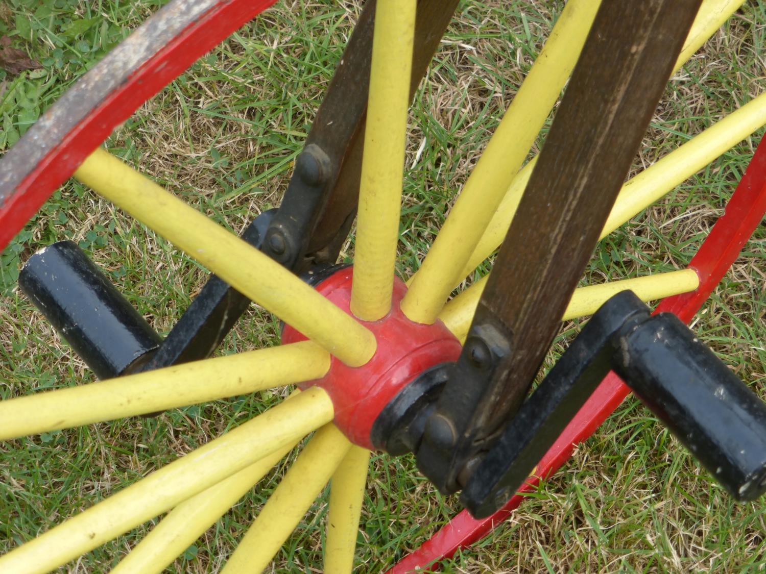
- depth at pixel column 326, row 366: 87.3cm.
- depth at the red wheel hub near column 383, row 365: 86.4cm.
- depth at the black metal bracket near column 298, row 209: 90.5cm.
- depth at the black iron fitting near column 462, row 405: 83.3cm.
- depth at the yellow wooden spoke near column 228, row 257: 76.0cm.
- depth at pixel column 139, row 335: 94.9cm.
